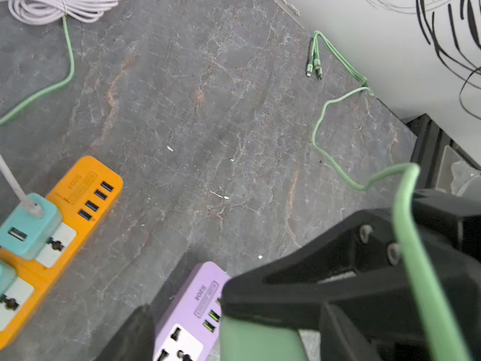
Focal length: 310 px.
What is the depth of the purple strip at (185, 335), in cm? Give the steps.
Real size ≈ 5.4 cm
Opposite edges: (160, 323), (211, 349)
Apparent size = sqrt((211 - 160)^2 + (349 - 323)^2) = 57 px
Depth = focal length * real size / apparent size = 310 * 5.4 / 57 = 29.4 cm
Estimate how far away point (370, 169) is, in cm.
50.3
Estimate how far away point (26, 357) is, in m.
0.263
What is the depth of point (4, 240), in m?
0.226
